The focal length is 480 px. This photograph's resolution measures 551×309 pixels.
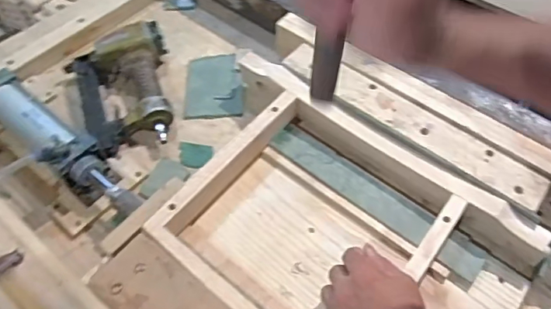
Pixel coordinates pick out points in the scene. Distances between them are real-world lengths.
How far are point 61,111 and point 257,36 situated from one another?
344 millimetres

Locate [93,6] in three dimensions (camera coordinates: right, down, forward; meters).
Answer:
(-0.331, -0.273, 0.889)

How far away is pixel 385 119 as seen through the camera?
0.653m

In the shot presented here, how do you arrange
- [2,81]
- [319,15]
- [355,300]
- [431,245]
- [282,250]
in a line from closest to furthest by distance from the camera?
[319,15], [355,300], [431,245], [282,250], [2,81]

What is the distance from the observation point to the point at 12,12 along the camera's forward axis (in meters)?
1.568

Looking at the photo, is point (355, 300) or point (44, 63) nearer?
point (355, 300)

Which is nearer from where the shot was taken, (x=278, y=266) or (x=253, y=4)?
(x=278, y=266)

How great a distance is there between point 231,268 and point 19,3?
1315 millimetres

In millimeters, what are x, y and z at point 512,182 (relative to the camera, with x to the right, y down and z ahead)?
(298, 34, 593)

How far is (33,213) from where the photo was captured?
0.684 meters

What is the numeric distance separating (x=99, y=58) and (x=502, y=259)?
65.9 centimetres

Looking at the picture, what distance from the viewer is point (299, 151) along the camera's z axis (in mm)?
689

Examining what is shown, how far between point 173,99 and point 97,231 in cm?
23.2

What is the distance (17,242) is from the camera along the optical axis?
571 mm

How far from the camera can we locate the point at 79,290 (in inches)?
21.30

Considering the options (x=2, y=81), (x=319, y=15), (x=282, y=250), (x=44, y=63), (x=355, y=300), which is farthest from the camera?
(x=44, y=63)

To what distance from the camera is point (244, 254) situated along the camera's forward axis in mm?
618

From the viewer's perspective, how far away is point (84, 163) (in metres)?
0.651

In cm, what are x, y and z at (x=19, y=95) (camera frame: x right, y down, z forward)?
(-35.8, -8.6, 70.4)

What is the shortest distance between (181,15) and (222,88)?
0.679 feet

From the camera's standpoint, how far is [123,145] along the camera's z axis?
741 mm

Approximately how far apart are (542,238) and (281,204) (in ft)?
1.063
